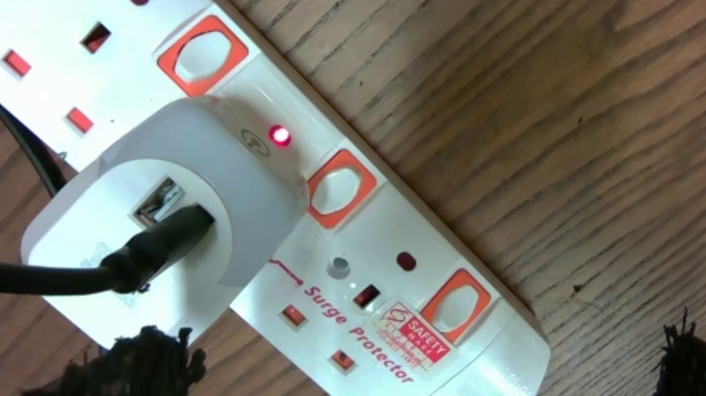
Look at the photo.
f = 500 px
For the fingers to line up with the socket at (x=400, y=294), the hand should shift 9 millimeters to the left.
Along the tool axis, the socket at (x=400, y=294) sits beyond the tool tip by 57 millimeters.
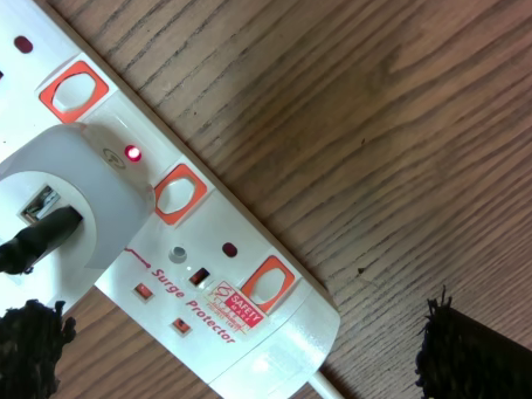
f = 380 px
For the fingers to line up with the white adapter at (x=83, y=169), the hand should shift 50 millimeters to the left.
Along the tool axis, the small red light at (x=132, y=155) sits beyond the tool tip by 67 millimeters.
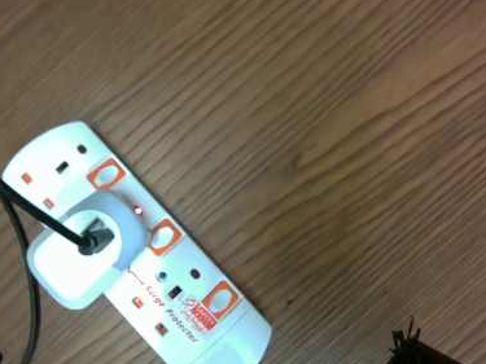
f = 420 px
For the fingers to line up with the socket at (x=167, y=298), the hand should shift 16 millimeters to the left.
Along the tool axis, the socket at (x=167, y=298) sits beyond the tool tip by 147 millimeters.
